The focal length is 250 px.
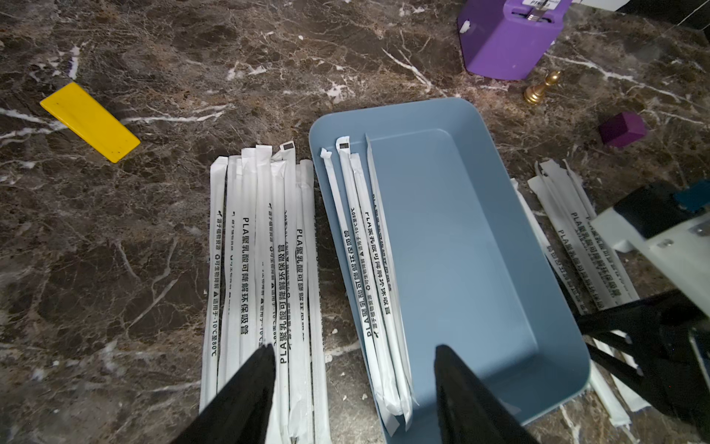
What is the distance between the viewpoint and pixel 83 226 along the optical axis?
21.0 cm

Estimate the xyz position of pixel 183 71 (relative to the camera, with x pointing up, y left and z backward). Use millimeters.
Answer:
(145, 178, -268)

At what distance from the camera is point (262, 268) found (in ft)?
0.711

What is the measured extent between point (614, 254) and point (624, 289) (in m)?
0.037

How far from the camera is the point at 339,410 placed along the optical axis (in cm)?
20.2

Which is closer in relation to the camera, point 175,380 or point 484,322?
point 175,380

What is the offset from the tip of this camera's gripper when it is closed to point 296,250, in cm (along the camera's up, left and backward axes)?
(2.1, 4.8, -13.2)

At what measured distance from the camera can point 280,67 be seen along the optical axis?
290 millimetres

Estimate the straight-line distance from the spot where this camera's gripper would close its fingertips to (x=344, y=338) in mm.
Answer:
133

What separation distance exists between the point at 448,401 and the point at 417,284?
6.30 inches

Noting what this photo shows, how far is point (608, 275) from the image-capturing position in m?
0.272

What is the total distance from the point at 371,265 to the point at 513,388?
0.157 meters

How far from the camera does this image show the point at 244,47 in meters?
0.290

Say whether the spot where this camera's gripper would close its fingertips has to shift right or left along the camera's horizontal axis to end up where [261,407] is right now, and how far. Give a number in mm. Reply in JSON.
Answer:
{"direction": "left", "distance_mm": 29}

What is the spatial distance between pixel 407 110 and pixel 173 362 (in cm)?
29.4

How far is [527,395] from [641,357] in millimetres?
80

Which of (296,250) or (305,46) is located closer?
(296,250)

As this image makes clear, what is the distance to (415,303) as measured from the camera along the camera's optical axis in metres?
0.232

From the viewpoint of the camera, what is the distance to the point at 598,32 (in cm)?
42.0

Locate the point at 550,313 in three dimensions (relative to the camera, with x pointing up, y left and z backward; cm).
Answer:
(-8.5, -18.8, -23.1)

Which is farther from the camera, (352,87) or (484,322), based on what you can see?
(352,87)

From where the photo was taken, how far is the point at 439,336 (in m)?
0.227

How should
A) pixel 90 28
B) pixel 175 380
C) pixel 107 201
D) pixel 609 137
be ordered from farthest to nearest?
pixel 609 137
pixel 90 28
pixel 107 201
pixel 175 380

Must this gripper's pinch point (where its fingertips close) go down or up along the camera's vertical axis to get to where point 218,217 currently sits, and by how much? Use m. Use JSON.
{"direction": "up", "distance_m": 0.049}

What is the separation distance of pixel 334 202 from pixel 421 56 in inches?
9.31

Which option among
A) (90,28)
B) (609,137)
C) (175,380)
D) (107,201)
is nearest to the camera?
(175,380)

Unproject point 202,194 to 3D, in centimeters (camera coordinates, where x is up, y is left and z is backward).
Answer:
(1.8, 13.7, -23.4)
